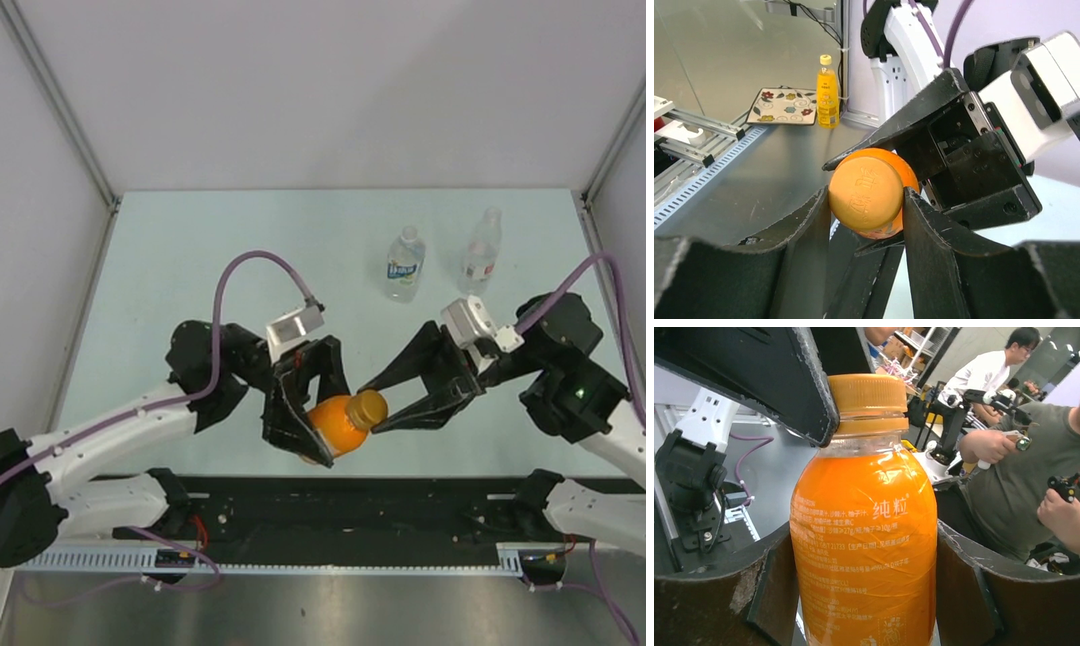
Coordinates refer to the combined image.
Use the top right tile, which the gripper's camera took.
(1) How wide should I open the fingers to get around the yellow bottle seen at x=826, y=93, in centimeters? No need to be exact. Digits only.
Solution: 6
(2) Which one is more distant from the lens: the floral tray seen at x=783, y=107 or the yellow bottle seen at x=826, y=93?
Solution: floral tray
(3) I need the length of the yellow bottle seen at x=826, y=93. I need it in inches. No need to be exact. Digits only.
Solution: 9
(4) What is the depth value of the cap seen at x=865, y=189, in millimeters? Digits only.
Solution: 130
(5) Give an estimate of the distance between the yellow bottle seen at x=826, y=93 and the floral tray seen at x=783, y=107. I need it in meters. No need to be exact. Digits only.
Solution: 0.22
